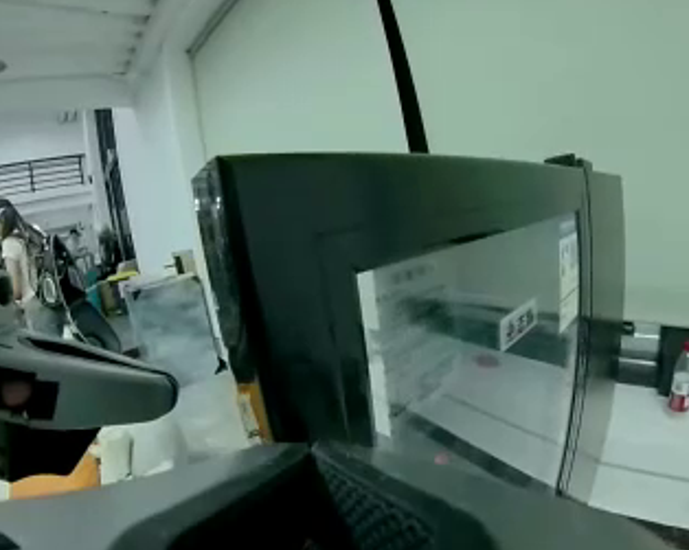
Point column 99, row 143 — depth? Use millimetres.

5397 millimetres

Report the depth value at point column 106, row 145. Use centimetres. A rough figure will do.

514 centimetres

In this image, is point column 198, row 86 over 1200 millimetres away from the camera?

yes

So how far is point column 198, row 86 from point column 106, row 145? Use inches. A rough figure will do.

181 inches

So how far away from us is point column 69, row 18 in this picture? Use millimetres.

1573 millimetres

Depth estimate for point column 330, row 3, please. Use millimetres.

1254 millimetres

